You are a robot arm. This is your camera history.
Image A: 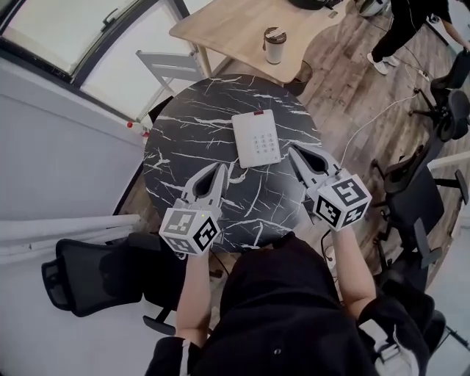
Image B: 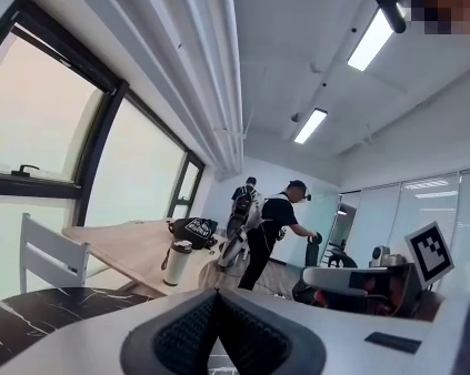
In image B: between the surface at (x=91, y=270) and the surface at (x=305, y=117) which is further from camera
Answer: The surface at (x=305, y=117).
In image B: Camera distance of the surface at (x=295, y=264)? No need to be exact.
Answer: 4.0 m.
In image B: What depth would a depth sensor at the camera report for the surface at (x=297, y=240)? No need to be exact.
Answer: 4.2 m.
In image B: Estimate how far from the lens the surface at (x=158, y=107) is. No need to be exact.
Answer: 1.4 m.
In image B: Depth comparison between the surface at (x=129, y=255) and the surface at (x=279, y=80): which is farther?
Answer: The surface at (x=279, y=80).
